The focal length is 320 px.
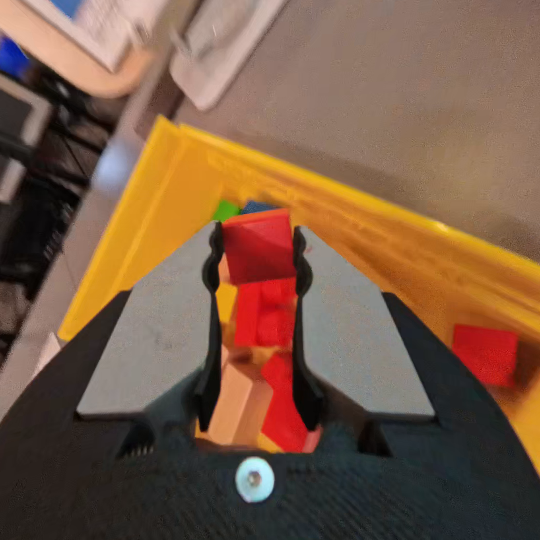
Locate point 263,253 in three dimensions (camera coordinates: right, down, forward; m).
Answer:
(-0.003, -0.008, 0.141)

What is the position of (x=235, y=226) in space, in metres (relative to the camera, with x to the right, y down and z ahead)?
(-0.015, -0.019, 0.138)

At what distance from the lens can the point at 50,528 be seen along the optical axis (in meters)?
0.045

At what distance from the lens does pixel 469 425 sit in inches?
2.52

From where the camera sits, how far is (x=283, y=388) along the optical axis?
219 mm

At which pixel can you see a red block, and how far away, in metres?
(259, 253), 0.141 metres

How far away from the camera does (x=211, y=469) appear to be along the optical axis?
5.2 centimetres

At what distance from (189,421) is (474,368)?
0.144m

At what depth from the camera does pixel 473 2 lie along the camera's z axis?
0.726 feet

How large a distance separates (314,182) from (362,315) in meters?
0.080

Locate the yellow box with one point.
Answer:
(414, 246)

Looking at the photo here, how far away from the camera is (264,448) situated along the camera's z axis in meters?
0.248

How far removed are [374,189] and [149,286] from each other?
0.196 m

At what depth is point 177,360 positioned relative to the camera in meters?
0.074

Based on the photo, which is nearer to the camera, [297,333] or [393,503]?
[393,503]

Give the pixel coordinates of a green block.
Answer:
[226,209]

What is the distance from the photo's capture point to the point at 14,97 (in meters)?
0.585

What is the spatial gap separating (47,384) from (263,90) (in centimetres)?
35.3
